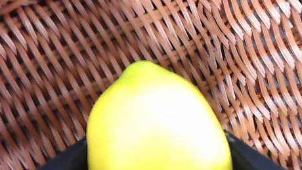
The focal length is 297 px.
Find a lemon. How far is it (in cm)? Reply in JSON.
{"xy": [161, 152], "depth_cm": 9.2}
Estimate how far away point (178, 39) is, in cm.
15.6
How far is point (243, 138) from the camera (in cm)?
16.1
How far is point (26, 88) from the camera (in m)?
0.142
